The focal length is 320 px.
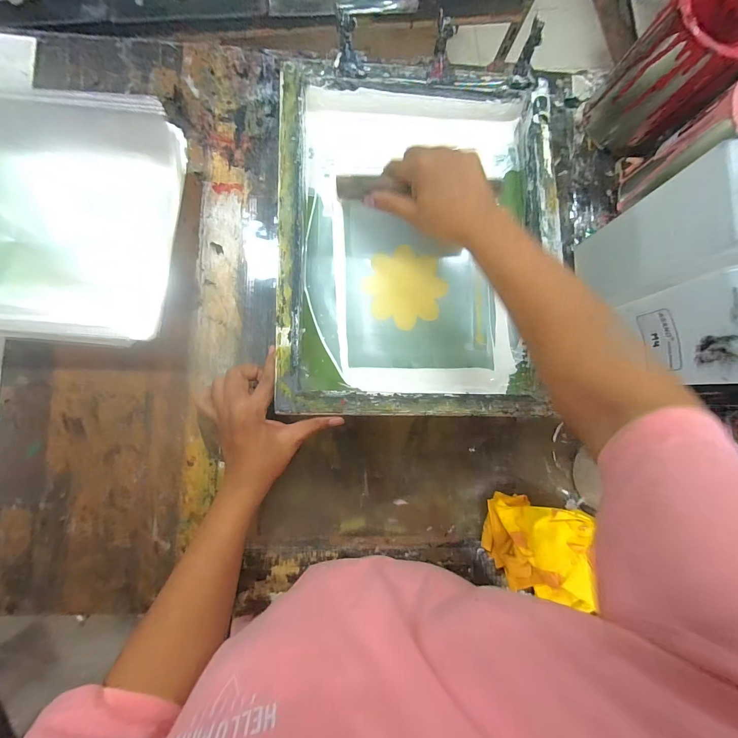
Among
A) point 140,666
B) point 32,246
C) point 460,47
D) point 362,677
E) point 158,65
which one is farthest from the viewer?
point 460,47

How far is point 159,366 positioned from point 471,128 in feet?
1.754

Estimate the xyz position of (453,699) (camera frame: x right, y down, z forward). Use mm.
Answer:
(49, 193, 187)

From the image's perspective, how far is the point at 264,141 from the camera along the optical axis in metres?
0.444

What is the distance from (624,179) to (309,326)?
484 mm

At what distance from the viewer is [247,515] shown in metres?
0.347

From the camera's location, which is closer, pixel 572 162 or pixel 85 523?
pixel 85 523

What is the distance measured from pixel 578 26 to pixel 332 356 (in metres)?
2.039

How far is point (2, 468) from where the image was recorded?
38.7 centimetres

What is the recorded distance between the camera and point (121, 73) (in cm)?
43.9

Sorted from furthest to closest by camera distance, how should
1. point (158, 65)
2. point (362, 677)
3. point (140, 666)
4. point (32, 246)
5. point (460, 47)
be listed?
point (460, 47) > point (158, 65) > point (32, 246) > point (140, 666) > point (362, 677)

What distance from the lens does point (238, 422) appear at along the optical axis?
34.6cm

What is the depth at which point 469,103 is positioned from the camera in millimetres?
439

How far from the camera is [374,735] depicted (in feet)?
0.588

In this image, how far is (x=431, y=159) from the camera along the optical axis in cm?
32.8

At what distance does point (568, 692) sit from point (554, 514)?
24.5 cm

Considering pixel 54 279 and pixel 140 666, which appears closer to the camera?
pixel 140 666

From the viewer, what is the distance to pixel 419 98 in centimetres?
43.1

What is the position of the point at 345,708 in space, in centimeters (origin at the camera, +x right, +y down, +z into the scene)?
(-1.4, 20.5, 19.4)

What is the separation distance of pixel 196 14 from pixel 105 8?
0.213 meters

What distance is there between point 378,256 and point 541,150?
0.819 ft

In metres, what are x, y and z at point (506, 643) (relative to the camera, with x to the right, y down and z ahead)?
(0.090, 0.181, 0.212)

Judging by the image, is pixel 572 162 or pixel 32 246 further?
pixel 572 162
